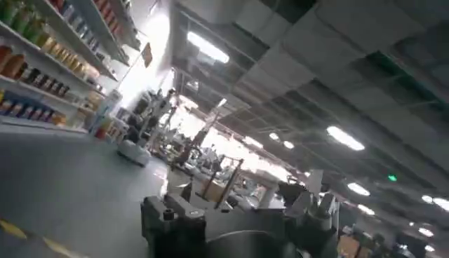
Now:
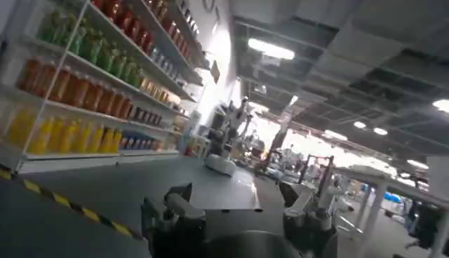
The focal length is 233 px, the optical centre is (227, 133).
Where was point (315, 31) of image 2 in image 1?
[250, 43]
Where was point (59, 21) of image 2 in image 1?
out of view
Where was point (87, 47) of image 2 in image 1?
out of view
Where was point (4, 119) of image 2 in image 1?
out of view
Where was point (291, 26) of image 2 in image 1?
[230, 32]
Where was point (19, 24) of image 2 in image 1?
out of view
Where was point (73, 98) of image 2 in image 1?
out of view
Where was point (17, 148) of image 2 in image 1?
out of view
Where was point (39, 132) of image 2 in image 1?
out of view
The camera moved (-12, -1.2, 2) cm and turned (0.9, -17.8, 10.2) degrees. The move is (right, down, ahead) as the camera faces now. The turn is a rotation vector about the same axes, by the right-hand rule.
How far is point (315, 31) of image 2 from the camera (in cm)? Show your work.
Same point in image 1: (250, 43)
Lens distortion: small
With the camera's turn undone = (250, 43) rotated by (-0.9, 17.8, -10.2) degrees = (309, 31)
Disparity in x = 309 - 315 = -6 px, too small to triangulate
Depth by eye ≈ 482.4 cm
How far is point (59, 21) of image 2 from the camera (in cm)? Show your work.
Same point in image 1: out of view, so can't triangulate
Depth by eye ≈ 138.1 cm
